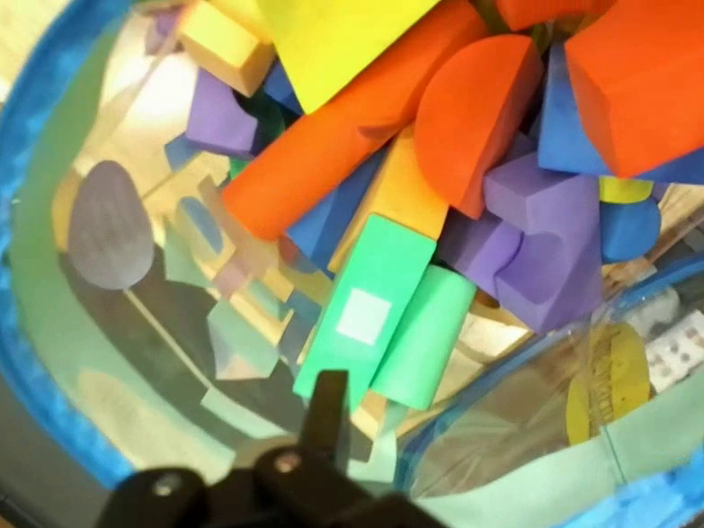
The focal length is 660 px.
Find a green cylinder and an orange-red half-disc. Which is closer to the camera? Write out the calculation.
Green cylinder: at (429, 337), depth ≈ 35.9 cm
Orange-red half-disc: at (469, 118), depth ≈ 30.6 cm
Comparison: 30.6 < 35.9
Answer: orange-red half-disc
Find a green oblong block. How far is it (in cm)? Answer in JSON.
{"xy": [378, 271], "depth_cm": 33.8}
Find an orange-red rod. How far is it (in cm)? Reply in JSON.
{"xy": [365, 126], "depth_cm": 32.4}
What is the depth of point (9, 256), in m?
0.266
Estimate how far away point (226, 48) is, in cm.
30.9
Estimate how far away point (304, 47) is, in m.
0.303
